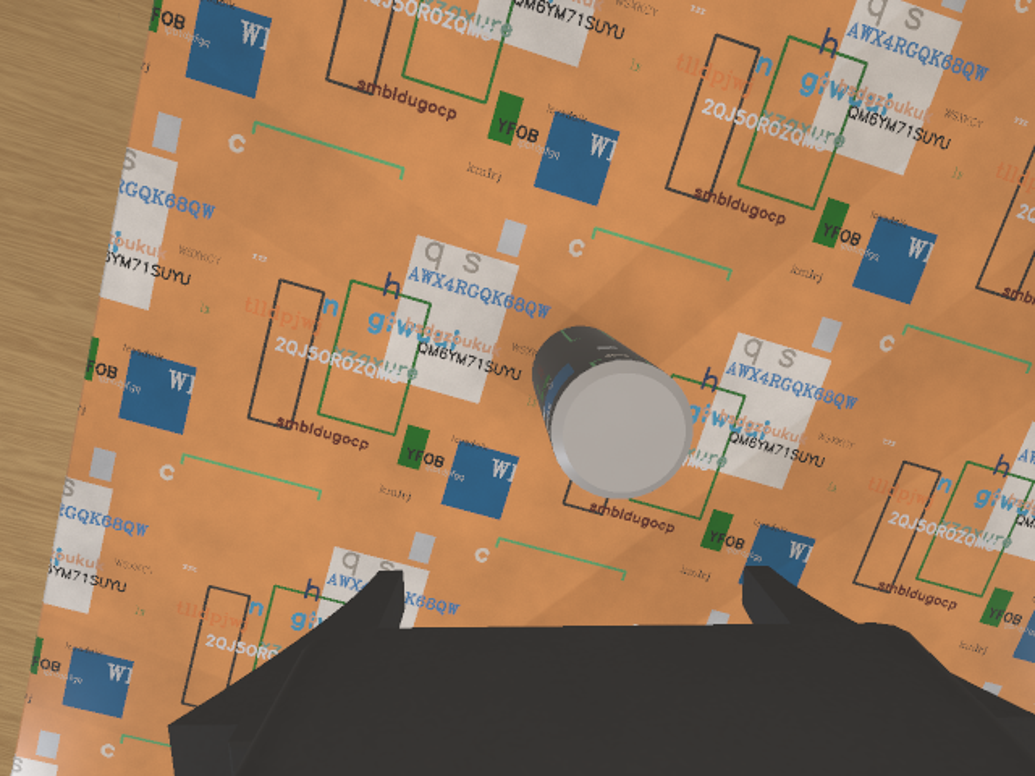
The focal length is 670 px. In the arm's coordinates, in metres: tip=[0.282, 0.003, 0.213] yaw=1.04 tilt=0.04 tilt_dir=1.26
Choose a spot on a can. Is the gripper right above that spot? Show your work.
Can: pixel (610, 414)
Where the gripper would land: (524, 384)
Error right in the picture ≈ 0.026 m
Error up in the picture ≈ 0.014 m (measured parallel to the ground, though from here the point appears below the landing spot)
Picture right, in the arm's axes = (cos(yaw), sin(yaw)) = (cos(1.04), sin(1.04)) = (0.506, 0.862)
Picture up, in the arm's axes = (-sin(yaw), cos(yaw)) = (-0.862, 0.506)
Move = error right × picture right + error up × picture up = 0.026 × (0.506, 0.862) + 0.014 × (-0.862, 0.506) = (0.001, 0.029) m
New position = tip + move = (0.282, 0.003) + (0.001, 0.029) = (0.283, 0.032) m
Distance to move = √(0.001² + 0.029²) = 0.029 m
Lined up (within 0.02 m)? 0.029 ≥ 0.02, so no
